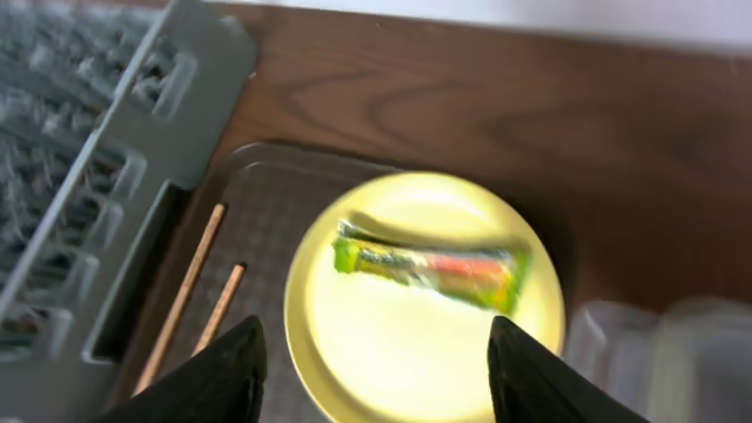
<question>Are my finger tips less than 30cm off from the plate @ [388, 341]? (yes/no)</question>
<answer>yes</answer>
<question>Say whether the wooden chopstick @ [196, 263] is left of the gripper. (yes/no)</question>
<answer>yes</answer>
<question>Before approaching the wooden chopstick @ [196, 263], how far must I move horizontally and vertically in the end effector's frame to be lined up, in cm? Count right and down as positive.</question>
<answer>[-14.7, 10.1]</answer>
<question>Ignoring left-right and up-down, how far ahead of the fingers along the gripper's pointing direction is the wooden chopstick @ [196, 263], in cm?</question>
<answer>19.5</answer>
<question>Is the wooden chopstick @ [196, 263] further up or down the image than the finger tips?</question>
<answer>up</answer>
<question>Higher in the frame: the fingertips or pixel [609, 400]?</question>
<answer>the fingertips</answer>
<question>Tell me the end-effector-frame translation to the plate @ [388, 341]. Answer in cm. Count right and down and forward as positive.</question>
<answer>[1.0, 12.4, 13.4]</answer>
